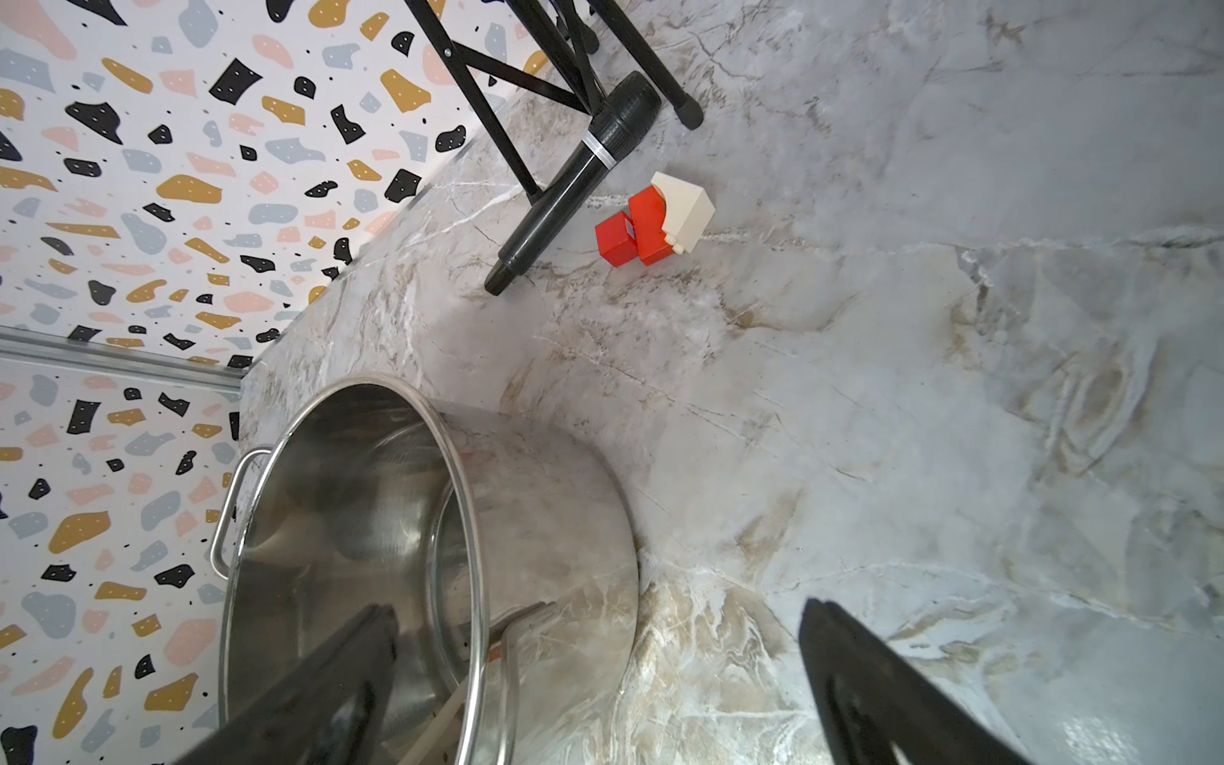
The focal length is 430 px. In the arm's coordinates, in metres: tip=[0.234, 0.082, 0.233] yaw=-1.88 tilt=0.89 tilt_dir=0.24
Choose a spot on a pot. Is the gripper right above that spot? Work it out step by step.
Pot: pixel (550, 517)
Where the gripper would land: (791, 545)
Offset right in the image ≈ -0.110 m
Offset up in the image ≈ 0.016 m
Image right, in the arm's axes = (cos(yaw), sin(yaw)) = (cos(-1.88), sin(-1.88)) = (-0.304, -0.953)
Image up, in the arm's axes = (-sin(yaw), cos(yaw)) = (0.953, -0.304)
Move = offset right × image right + offset up × image up = -0.110 × (-0.304, -0.953) + 0.016 × (0.953, -0.304) = (0.049, 0.100) m
Goal = tip + move = (0.234, 0.082) + (0.049, 0.100) = (0.283, 0.182) m
Length of the move = √(0.049² + 0.100²) = 0.111 m
Lined up (within 0.02 m)? 0.111 ≥ 0.02, so no
